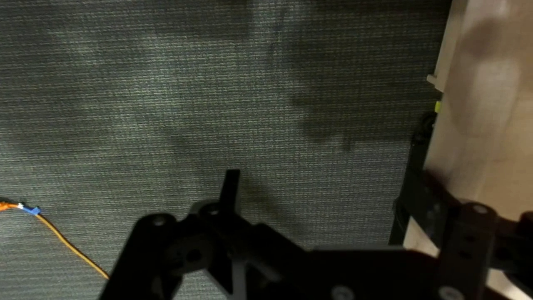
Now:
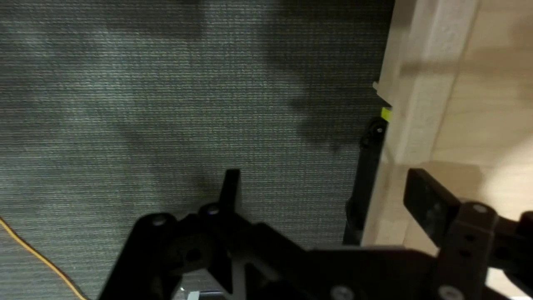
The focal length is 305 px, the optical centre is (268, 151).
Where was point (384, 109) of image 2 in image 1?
[437, 103]
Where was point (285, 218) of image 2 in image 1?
[331, 219]
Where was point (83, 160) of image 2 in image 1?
[131, 165]
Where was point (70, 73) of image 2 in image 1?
[119, 79]
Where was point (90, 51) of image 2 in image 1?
[139, 57]
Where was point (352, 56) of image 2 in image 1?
[405, 50]
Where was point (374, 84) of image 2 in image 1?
[428, 77]
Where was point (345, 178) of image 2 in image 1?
[394, 176]
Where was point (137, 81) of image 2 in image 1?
[184, 85]
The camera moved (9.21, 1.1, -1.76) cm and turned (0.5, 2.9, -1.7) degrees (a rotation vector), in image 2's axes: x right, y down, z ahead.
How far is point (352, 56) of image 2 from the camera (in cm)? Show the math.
Same point in image 1: (405, 50)
Lens distortion: small
Corrected for the turn = (405, 50) rotated by (-0.5, -2.9, 1.7) degrees = (389, 59)
Disparity in x = 389 - 352 = 37 px
Pixels from centre = 389 - 268 = 121 px
Depth = (focal length * move right - pixels from centre * move ahead) / disparity = (305 * 9.21 - 121 * (-1.76)) / 37 = (2809.05 - (-212.96)) / 37 = 3022.01 / 37 = 81.7 cm
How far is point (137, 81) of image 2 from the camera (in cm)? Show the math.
Same point in image 1: (184, 85)
Lens distortion: small
Corrected for the turn = (184, 85) rotated by (-0.5, -2.9, 1.7) degrees = (169, 84)
Disparity in x = 169 - 137 = 32 px
Pixels from centre = 169 - 268 = -99 px
Depth = (focal length * move right - pixels from centre * move ahead) / disparity = (305 * 9.21 - (-99) * (-1.76)) / 32 = (2809.05 - 174.24) / 32 = 2634.81 / 32 = 82.3 cm
